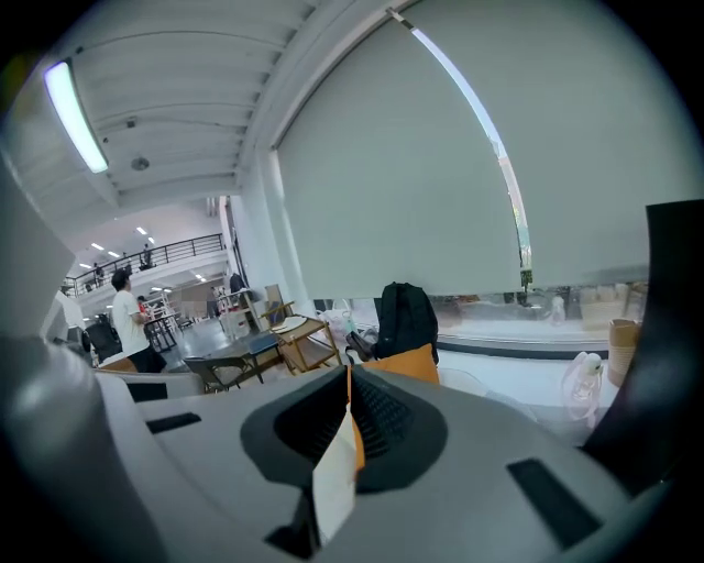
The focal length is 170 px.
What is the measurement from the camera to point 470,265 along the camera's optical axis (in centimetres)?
65.1

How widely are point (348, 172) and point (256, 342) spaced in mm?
1865

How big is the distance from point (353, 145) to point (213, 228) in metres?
7.42

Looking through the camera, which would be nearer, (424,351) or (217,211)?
(424,351)

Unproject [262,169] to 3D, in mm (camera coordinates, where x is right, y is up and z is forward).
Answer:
(-940, 1222, 1433)

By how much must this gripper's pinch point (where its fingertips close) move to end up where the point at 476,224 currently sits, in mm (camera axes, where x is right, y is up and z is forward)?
(537, 307, 474)

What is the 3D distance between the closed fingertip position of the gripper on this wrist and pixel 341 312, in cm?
125.7

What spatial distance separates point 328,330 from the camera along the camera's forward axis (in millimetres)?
1034

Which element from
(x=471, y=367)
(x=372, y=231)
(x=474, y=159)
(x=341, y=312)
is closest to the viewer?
(x=474, y=159)

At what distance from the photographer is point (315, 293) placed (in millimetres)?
1597

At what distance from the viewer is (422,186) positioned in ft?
2.25

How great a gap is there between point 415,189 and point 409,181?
1.98 inches

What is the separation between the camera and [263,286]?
2.31 metres

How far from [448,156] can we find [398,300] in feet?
2.41

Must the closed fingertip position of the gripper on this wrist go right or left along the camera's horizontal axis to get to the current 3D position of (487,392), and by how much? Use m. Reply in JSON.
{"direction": "right", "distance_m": 0.493}

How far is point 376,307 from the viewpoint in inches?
44.51

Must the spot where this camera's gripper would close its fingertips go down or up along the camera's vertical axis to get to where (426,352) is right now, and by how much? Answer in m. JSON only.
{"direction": "down", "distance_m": 0.206}

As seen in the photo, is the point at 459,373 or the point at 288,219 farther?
the point at 288,219

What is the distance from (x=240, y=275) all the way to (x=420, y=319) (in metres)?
6.18

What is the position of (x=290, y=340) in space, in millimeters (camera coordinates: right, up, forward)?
(-350, -322, 910)

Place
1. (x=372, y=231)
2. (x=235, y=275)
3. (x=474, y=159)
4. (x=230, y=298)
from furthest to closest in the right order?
1. (x=235, y=275)
2. (x=230, y=298)
3. (x=372, y=231)
4. (x=474, y=159)

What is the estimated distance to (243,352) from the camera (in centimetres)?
187.4

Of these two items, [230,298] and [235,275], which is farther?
[235,275]

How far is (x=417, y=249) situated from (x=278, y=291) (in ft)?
5.28

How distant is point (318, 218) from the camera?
1.26 meters

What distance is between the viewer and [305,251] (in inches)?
59.70

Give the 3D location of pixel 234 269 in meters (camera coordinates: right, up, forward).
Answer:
(-4.261, 0.554, 5.366)
